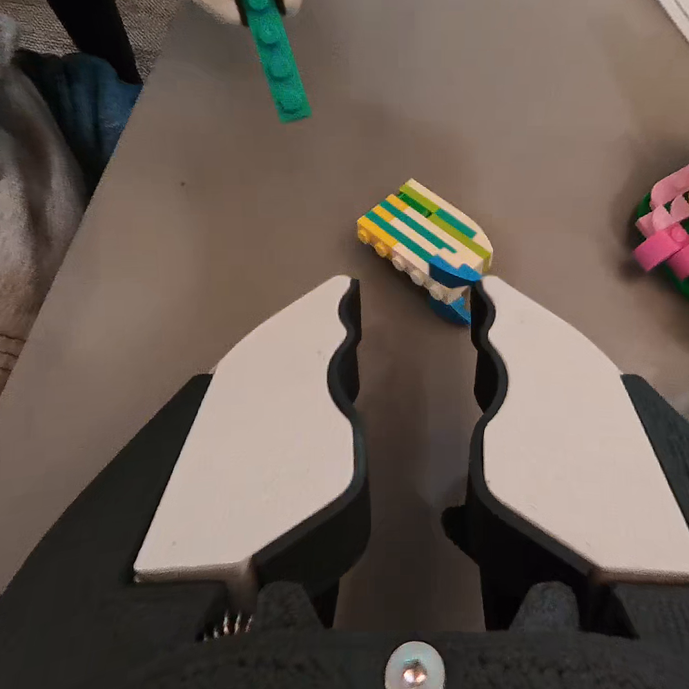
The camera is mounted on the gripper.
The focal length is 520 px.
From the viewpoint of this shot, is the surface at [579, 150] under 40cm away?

yep

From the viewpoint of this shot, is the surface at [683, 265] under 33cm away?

yep

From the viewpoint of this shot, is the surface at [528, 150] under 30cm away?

yep

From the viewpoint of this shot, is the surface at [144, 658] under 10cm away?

yep

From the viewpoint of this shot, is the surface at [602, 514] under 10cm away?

yep

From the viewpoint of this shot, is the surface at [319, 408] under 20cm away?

yep

